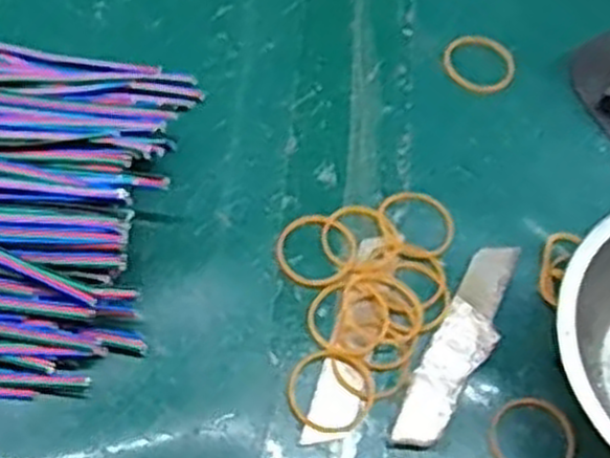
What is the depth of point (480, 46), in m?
0.40
